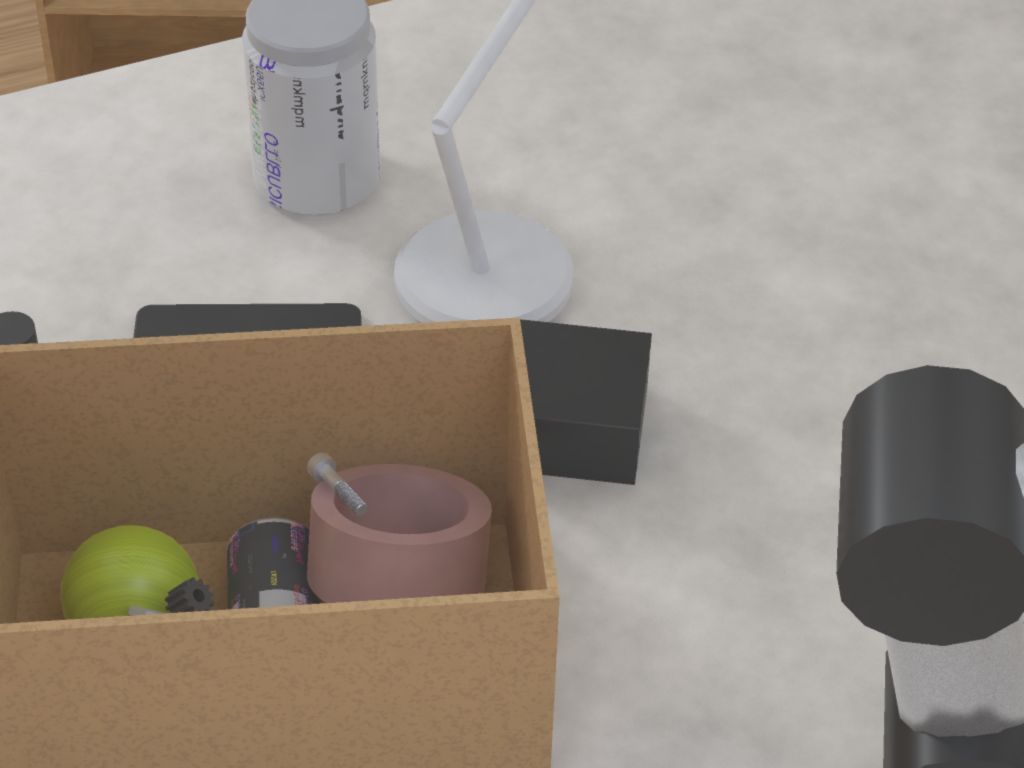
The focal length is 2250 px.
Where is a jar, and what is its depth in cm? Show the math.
Position in the image: (312, 103)
Edge pixels: (248, 108), (377, 104)
Apparent size = √((377 − 248)² + (108 − 104)²) = 129 px
Real size ≈ 8.7 cm
Distance = focal length × real size / apparent size = 2250 × 8.7 / 129 = 151.7 cm
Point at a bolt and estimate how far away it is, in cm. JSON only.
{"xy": [327, 473], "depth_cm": 126.2}
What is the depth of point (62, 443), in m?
1.276
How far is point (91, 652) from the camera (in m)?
1.104
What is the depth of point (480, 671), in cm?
114.5
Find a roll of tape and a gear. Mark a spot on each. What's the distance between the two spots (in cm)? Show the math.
Roll of tape: pixel (393, 558), depth ≈ 121.4 cm
Gear: pixel (190, 597), depth ≈ 120.6 cm
Gap across the image ≈ 11.0 cm
Depth gap = 121.4 − 120.6 = 0.8 cm
Straight-line distance = √(gap across the image² + depth gap²) = √(11.0² + 0.8²) = 11.0 cm
